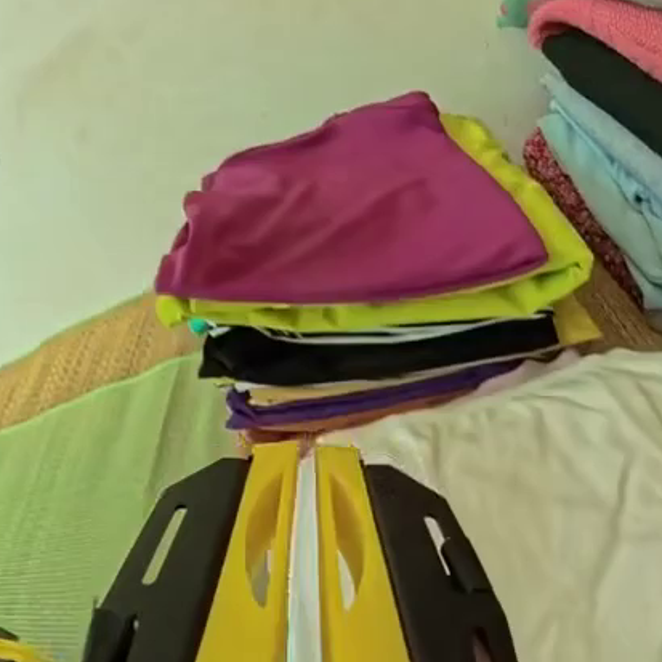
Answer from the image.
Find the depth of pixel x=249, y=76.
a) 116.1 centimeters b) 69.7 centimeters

b) 69.7 centimeters

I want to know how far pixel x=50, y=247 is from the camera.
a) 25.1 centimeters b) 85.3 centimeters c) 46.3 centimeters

b) 85.3 centimeters

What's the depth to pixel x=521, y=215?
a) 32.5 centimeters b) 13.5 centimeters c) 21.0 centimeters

a) 32.5 centimeters

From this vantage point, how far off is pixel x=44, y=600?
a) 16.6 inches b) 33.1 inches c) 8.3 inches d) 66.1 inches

a) 16.6 inches

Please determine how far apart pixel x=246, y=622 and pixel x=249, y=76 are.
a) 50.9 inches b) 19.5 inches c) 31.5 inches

c) 31.5 inches

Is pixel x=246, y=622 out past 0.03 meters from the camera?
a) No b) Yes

b) Yes

